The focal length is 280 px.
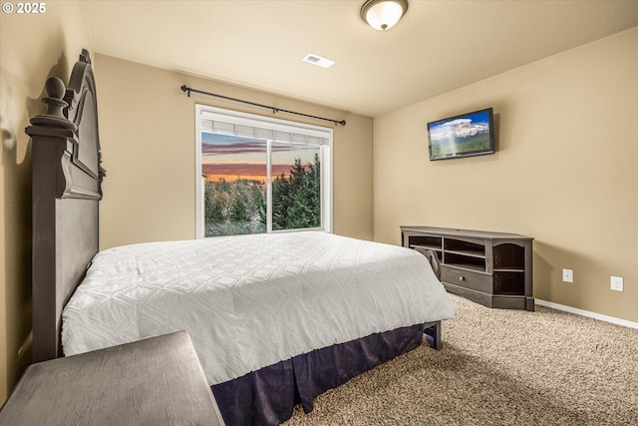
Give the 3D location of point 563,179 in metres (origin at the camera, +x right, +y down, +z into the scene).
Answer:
(2.44, -0.34, 2.81)

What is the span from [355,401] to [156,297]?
1.13 metres

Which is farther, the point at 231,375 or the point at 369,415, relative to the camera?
the point at 369,415

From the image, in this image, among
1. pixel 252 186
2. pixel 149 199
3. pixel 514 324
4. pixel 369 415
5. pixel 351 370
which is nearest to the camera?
pixel 369 415

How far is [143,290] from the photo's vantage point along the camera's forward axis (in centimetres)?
111

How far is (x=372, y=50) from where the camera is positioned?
271cm

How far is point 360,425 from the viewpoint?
4.36 ft

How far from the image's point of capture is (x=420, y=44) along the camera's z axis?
2.60 metres

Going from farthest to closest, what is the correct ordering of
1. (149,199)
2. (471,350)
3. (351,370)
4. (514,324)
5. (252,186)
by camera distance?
(252,186) > (149,199) > (514,324) > (471,350) > (351,370)

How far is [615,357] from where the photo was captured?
1945 mm

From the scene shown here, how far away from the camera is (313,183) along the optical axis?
440 centimetres

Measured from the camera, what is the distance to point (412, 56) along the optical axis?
2.82 m

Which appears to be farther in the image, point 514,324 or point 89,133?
point 514,324

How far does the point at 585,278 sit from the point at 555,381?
62.0 inches

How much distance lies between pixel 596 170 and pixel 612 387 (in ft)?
6.32

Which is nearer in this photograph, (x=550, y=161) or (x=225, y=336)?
(x=225, y=336)

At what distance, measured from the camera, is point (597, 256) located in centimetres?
262

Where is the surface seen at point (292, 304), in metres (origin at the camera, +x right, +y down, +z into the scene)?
(-0.13, 0.43, 1.34)

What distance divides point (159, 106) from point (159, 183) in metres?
0.82

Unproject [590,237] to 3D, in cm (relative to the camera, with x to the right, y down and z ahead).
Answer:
(255, 23, 265)

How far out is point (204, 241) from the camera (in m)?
2.43

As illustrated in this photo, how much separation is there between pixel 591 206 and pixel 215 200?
3965mm

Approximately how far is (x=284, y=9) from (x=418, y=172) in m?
2.82
